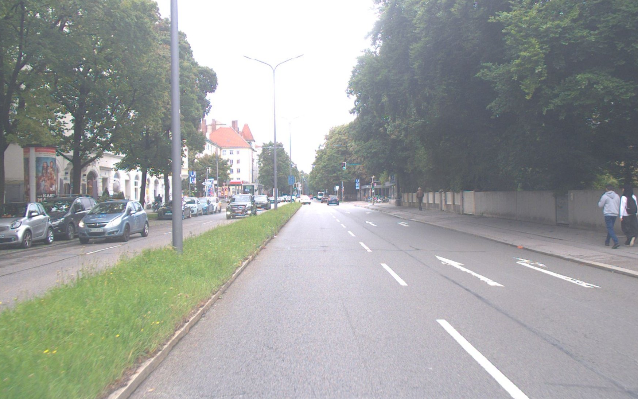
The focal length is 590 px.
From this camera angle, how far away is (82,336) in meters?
5.16

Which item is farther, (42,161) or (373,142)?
(373,142)

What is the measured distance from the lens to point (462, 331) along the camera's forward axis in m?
6.76

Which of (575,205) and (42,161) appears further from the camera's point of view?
(42,161)

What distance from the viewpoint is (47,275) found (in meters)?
12.4

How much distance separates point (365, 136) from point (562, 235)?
38.3 meters

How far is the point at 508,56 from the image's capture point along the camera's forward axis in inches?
784

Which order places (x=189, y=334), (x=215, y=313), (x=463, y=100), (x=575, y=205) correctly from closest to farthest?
(x=189, y=334) → (x=215, y=313) → (x=575, y=205) → (x=463, y=100)

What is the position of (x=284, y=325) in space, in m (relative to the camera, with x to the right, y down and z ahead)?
(-0.40, 1.43, 7.04)

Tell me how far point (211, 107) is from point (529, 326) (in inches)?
1884

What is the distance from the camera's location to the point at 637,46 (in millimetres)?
15368

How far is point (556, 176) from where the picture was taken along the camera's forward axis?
28.4 m

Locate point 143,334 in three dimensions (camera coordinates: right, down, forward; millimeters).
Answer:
(-1567, 1147, 5299)

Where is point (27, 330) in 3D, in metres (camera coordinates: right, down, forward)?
(-2.54, 1.09, 5.18)

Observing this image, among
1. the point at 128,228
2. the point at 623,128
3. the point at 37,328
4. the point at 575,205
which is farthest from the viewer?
the point at 575,205

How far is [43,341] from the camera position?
4.86m

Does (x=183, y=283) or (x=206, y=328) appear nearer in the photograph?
(x=206, y=328)

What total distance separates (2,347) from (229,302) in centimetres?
401

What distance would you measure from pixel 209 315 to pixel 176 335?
1575 mm

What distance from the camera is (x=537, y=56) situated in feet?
52.3

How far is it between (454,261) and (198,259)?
643cm

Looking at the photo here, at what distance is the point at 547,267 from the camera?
12904 millimetres

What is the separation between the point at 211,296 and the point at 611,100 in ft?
49.3
